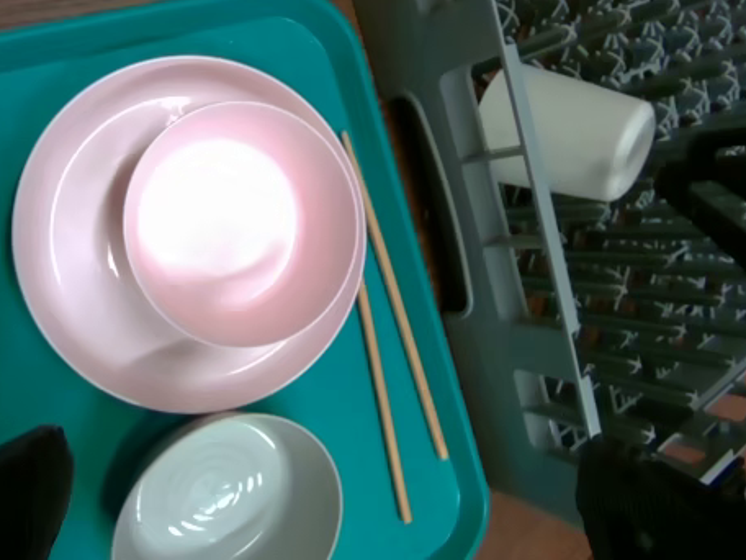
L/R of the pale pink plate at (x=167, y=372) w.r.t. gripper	Left.
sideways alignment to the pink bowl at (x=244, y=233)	5 centimetres to the left.
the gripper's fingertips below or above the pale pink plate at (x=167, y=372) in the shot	Below.
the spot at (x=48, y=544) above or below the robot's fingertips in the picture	Below.
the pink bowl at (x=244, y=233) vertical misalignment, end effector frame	4 centimetres down.
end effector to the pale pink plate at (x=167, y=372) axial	16 centimetres.
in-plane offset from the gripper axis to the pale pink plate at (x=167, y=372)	8 centimetres to the left and 10 centimetres down.
